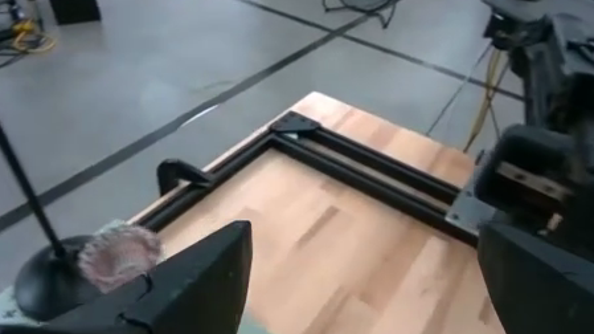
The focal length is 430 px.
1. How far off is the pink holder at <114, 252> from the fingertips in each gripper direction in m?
left: 0.127 metres / down: 0.068 metres / forward: 0.103 metres
